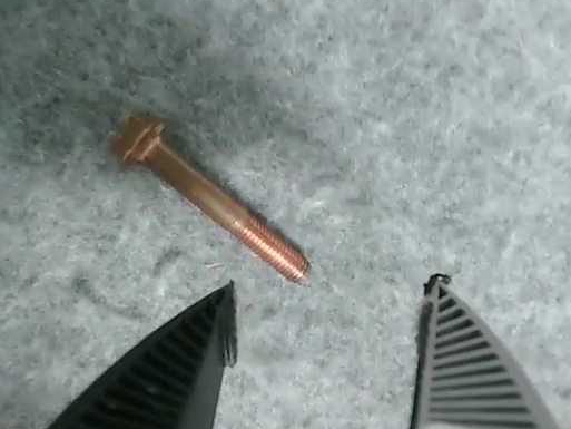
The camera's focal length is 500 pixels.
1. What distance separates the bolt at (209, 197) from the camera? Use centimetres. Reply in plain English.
Looks like 16.5 cm.
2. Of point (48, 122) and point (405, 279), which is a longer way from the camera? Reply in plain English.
Point (405, 279), I'd say.
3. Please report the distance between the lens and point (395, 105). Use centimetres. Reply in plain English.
Somewhere near 18.3 cm.
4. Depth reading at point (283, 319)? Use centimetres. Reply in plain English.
Roughly 17.7 cm from the viewpoint.
